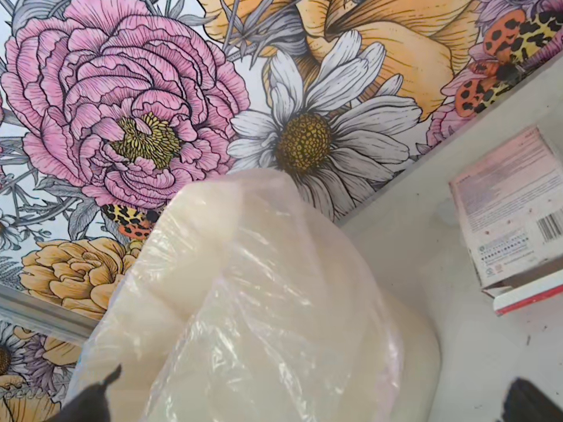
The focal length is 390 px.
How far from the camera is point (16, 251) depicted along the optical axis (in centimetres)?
73.5

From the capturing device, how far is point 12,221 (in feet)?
2.25

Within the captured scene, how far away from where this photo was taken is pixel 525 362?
0.34 meters

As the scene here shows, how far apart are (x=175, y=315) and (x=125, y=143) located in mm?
268

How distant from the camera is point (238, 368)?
0.789ft

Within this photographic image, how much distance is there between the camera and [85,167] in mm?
607

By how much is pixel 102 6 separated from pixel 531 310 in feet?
1.75

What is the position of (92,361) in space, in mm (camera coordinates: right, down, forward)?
(-175, 130, 392)

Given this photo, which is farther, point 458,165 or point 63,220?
point 63,220

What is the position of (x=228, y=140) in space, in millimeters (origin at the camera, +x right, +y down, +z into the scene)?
(-75, -95, 568)

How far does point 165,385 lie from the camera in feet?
0.78

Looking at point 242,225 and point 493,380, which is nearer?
point 242,225

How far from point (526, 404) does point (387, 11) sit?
44.2cm

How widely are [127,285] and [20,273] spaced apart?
0.48 metres

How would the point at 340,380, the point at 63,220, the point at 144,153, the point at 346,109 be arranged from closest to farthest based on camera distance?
the point at 340,380 < the point at 346,109 < the point at 144,153 < the point at 63,220

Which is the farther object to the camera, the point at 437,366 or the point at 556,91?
the point at 556,91

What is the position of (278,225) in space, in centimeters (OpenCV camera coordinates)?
(-0.1, 0.8, 26.3)

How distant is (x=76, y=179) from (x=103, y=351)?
0.32m

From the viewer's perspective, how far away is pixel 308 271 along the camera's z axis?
9.94 inches

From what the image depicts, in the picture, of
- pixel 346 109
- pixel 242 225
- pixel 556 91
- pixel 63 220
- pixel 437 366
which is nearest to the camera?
pixel 242 225

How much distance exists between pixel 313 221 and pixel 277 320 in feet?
0.24

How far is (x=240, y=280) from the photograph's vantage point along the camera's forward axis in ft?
0.81

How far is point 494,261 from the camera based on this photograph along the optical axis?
0.35 meters
